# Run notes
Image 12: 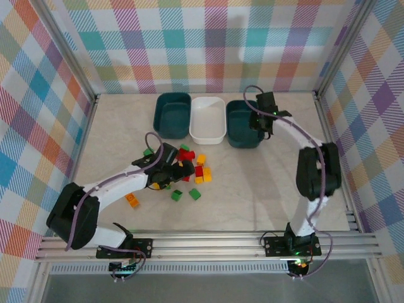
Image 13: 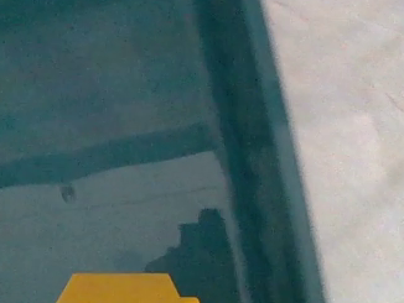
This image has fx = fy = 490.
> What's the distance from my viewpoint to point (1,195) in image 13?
7.9 in.
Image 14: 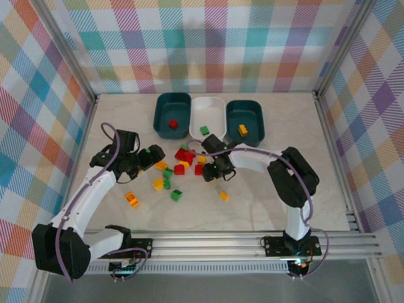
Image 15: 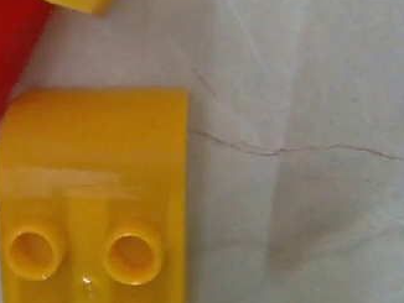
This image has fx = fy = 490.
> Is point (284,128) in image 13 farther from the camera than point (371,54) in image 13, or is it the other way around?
Point (371,54) in image 13.
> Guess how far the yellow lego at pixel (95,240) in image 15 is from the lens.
3.1 in.
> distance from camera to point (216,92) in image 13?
8.0 in.
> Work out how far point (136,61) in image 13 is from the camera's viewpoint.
8.3 in.
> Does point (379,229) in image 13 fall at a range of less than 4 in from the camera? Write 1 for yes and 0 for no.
0
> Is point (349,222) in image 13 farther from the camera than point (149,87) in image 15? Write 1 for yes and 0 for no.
1
